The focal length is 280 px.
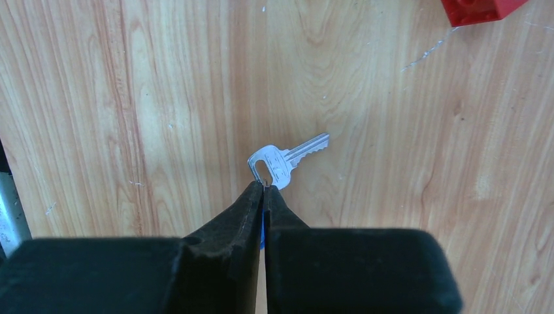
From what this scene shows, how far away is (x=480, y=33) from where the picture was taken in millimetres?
163

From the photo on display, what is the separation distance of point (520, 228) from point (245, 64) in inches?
9.52

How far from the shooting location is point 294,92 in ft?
0.519

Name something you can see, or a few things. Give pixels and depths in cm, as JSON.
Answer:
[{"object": "silvery key", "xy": [286, 160], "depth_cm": 16.3}]

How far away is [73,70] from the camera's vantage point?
0.457 ft

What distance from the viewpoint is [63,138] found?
5.84 inches

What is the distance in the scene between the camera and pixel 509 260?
225mm

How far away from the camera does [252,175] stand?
0.171 meters

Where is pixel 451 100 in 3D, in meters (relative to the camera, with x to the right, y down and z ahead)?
(0.111, -0.034, 0.174)

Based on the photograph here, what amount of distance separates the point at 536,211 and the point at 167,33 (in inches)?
11.20

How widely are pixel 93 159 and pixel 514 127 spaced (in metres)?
0.265

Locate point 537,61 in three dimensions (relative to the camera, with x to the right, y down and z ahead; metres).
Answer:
(0.164, -0.058, 0.173)

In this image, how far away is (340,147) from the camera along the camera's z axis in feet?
0.568

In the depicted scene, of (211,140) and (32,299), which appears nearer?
(32,299)

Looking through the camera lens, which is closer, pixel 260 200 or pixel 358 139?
pixel 260 200

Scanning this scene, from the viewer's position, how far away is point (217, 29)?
0.468 ft

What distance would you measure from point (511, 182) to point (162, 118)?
0.241m
